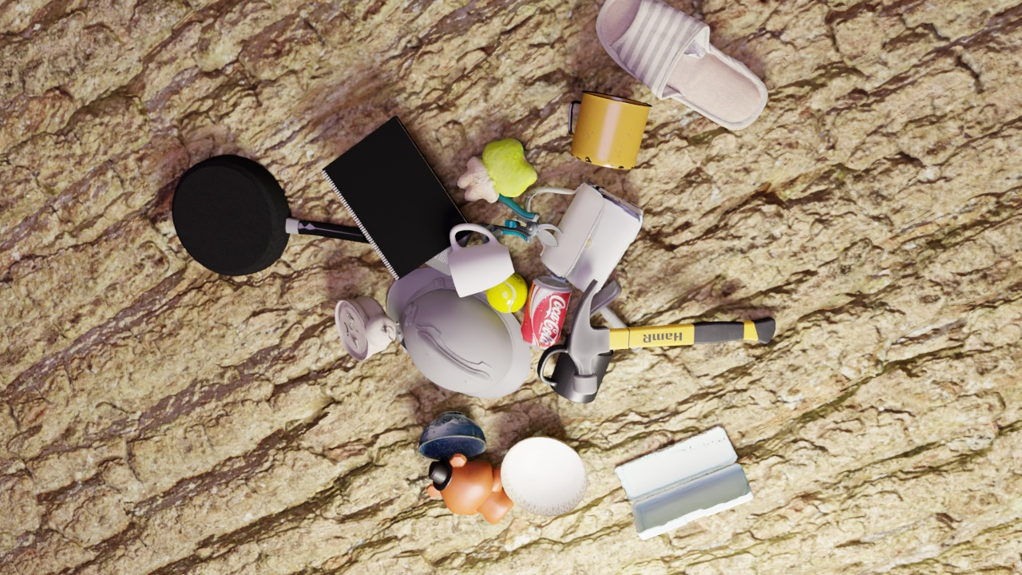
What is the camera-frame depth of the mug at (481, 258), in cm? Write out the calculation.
Opposite edges: (467, 223), (467, 296)
Actual size parallel to the image plane: about 11.1 cm
Apparent size = 296 - 223 = 73 px
Focal length: about 730 px
Depth = focal length * actual size / apparent size = 730 * 11.1 / 73 = 111.0 cm
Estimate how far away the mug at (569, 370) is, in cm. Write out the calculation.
Opposite edges: (540, 357), (602, 381)
Actual size parallel to the image plane: about 10.5 cm
Apparent size = sqrt((602 - 540)^2 + (381 - 357)^2) = 66 px
Depth = focal length * actual size / apparent size = 730 * 10.5 / 66 = 116.1 cm
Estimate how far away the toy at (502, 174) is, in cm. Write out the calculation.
Opposite edges: (457, 185), (523, 149)
Actual size parallel to the image plane: about 11.6 cm
Apparent size = sqrt((523 - 457)^2 + (185 - 149)^2) = 75 px
Depth = focal length * actual size / apparent size = 730 * 11.6 / 75 = 112.9 cm
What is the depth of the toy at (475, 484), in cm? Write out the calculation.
Opposite edges: (429, 477), (510, 499)
Actual size parallel to the image plane: about 14.4 cm
Apparent size = sqrt((510 - 429)^2 + (499 - 477)^2) = 84 px
Depth = focal length * actual size / apparent size = 730 * 14.4 / 84 = 125.1 cm
